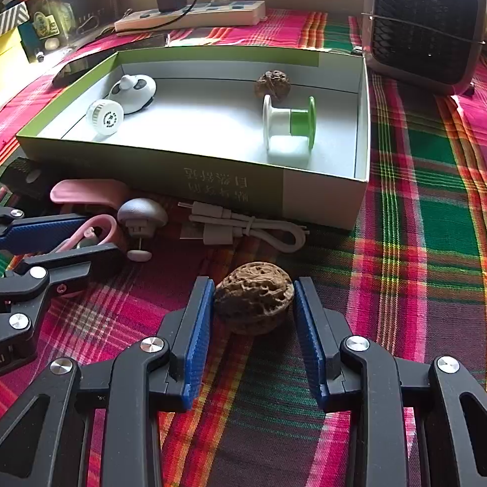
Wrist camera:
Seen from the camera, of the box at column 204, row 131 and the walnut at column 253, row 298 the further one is the box.
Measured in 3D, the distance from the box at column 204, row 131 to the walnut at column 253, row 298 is 14 cm.
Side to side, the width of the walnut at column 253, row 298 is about 3 cm.
